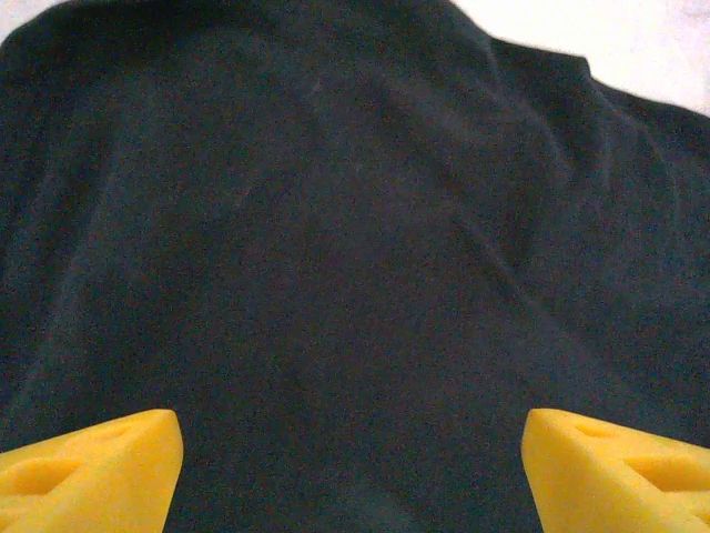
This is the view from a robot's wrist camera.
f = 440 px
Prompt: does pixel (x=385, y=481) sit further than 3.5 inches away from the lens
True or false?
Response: true

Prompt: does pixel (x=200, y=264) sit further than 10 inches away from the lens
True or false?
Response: false

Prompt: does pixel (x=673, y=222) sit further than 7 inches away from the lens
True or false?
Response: true

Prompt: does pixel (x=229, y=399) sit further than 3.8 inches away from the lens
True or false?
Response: true

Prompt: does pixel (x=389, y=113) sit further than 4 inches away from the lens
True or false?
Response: true

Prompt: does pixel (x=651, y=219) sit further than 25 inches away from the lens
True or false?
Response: false

